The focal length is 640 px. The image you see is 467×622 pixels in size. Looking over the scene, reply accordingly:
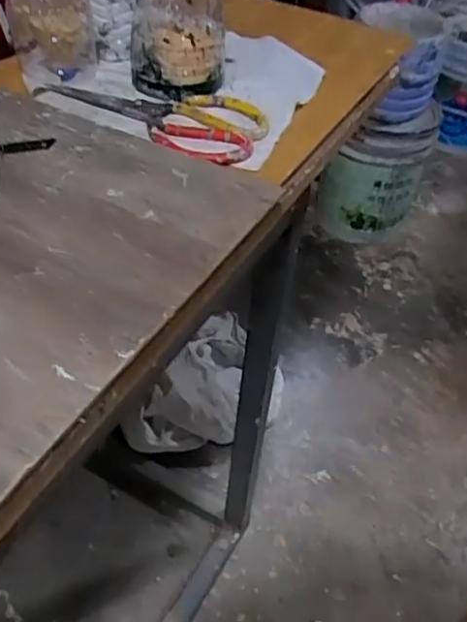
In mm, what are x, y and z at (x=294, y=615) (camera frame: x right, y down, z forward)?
(103, 520, 1105)

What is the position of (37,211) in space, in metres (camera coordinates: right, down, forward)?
(-0.156, -0.079, 0.507)

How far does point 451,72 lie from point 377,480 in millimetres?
1277

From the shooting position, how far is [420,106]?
5.189 ft

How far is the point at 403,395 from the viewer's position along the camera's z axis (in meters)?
1.474

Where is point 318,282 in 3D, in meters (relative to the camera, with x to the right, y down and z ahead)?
(0.227, -0.077, 1.716)

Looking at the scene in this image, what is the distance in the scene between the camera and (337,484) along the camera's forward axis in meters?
1.312

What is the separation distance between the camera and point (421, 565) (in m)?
1.215

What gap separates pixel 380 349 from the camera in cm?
159.8

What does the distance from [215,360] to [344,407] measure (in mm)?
308

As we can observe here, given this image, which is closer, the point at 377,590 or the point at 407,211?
the point at 377,590

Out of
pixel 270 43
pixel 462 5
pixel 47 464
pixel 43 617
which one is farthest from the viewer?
pixel 462 5

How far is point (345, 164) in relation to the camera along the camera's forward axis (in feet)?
5.199

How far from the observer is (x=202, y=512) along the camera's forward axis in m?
1.246

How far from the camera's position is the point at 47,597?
1.104 meters

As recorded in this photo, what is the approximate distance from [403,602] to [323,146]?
842 mm

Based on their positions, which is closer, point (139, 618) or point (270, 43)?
point (270, 43)

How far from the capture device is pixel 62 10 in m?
0.647

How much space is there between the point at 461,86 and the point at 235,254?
1.778m

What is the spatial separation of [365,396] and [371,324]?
9.84 inches

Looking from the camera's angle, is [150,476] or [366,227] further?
[366,227]

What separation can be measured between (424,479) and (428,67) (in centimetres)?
93.2

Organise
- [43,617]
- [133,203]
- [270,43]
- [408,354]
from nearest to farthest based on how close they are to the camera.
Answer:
[133,203] → [270,43] → [43,617] → [408,354]
